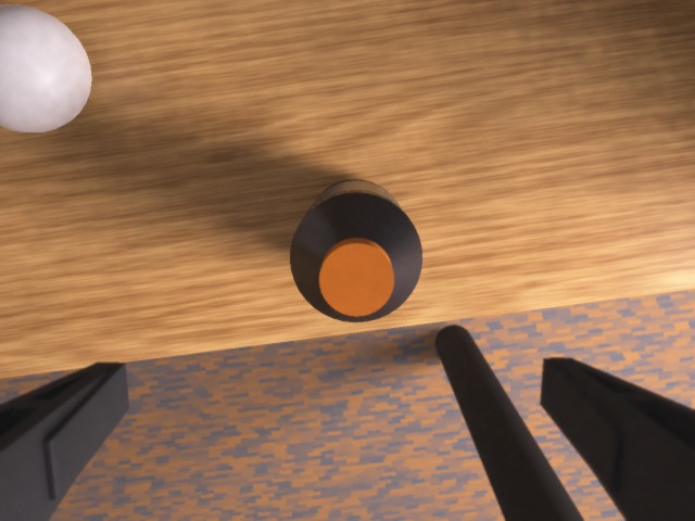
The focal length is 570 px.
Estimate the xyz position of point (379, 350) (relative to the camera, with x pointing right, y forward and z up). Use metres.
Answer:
(0.078, 1.374, -0.217)

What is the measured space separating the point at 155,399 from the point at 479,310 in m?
1.218

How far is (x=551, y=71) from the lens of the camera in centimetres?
34.0

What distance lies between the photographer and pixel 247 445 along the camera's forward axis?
4.687 feet

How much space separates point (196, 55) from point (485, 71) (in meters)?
0.174

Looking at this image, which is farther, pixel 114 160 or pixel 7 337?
pixel 7 337

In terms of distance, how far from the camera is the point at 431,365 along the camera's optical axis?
4.529 ft

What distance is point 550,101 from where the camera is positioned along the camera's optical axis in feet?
1.128

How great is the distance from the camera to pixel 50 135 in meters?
0.351

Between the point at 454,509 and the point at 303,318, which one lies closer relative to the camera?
the point at 303,318

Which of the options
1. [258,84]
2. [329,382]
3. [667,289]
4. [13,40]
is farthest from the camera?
[329,382]

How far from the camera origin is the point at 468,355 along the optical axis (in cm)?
116.4

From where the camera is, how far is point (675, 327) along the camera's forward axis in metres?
1.355

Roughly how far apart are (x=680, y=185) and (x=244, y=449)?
1287mm

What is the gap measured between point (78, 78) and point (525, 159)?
0.857 feet

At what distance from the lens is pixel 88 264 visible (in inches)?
14.46

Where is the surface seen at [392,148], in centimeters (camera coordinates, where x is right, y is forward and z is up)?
(2.8, 35.0, 6.9)
